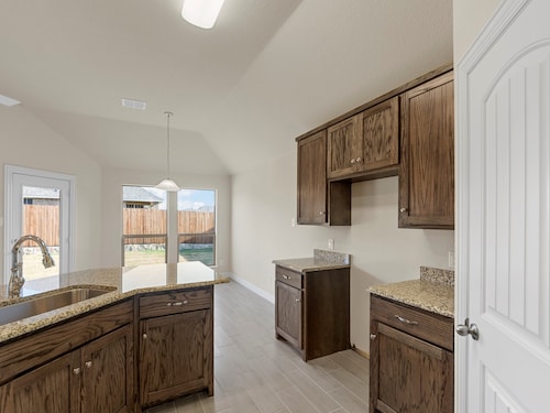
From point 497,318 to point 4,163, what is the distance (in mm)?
4986

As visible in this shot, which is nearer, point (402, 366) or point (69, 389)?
point (69, 389)

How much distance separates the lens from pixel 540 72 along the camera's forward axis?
2.69 feet

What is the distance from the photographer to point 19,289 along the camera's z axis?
5.13ft

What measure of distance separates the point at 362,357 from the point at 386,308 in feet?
4.05

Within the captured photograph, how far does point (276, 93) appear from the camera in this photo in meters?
2.95

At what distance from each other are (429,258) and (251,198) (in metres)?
3.58

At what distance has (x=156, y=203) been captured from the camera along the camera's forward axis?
18.6ft

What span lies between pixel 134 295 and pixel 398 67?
255 cm

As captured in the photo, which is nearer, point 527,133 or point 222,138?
point 527,133

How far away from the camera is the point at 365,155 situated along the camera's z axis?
2.33m

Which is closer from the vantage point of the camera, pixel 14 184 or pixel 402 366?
pixel 402 366

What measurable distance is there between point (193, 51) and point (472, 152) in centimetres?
224

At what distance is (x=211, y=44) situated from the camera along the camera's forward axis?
2.26m

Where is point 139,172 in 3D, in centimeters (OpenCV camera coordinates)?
(-285, -70, 549)

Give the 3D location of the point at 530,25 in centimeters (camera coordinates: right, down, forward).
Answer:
(76, -54, 86)

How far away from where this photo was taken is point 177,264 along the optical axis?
8.61 ft

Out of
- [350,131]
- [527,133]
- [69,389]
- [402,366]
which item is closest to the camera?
[527,133]

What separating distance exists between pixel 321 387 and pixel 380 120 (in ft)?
7.40

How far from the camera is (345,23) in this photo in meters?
1.97

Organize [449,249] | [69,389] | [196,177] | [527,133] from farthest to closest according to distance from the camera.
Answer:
[196,177], [449,249], [69,389], [527,133]

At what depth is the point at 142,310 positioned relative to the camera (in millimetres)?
1775

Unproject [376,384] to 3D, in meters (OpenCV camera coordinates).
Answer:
(0.71, 1.25, 1.86)
